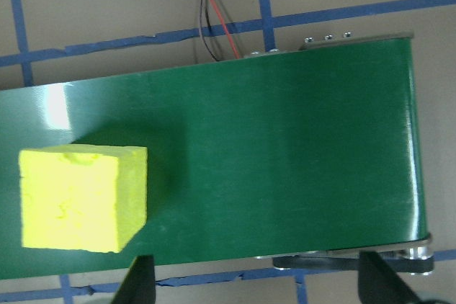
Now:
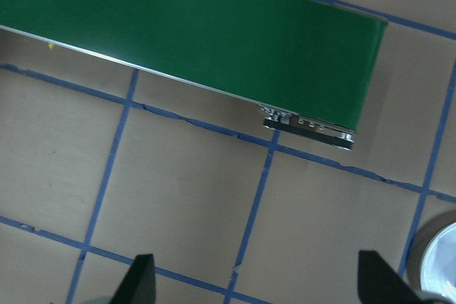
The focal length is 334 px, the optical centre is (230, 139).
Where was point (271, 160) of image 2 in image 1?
[304, 291]
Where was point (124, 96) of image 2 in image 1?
[58, 285]
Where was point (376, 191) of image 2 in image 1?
out of view
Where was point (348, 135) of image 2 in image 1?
[419, 249]
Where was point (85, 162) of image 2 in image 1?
out of view
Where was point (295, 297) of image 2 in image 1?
out of view
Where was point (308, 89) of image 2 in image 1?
[325, 205]
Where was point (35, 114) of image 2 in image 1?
out of view
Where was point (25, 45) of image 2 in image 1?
out of view
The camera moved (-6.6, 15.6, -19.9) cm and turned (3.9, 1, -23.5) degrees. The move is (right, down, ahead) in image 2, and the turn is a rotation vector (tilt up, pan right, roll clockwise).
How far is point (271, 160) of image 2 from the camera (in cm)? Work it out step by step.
Same point in image 1: (304, 291)
Lens distortion: small
Corrected for the turn = (304, 291) rotated by (-3.9, -1, 23.5) degrees = (227, 335)
Parallax in y = 335 − 160 = 175 px
Pixels from centre = 335 − 139 = 196 px
Depth = (focal length × move down − pixels from centre × move ahead) / parallax = (334 × 15.6 − 196 × (-19.9)) / 175 = (5210.4 − (-3900.4)) / 175 = 9110.8 / 175 = 52.1 cm
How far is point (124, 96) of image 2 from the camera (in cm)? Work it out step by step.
Same point in image 1: (58, 285)
Lens distortion: small
Corrected for the turn = (58, 285) rotated by (-3.9, -1, 23.5) degrees = (-4, 228)
Parallax in y = 228 − 96 = 132 px
Pixels from centre = 228 − 139 = 89 px
Depth = (focal length × move down − pixels from centre × move ahead) / parallax = (334 × 15.6 − 89 × (-19.9)) / 132 = (5210.4 − (-1771.1)) / 132 = 6981.5 / 132 = 52.9 cm
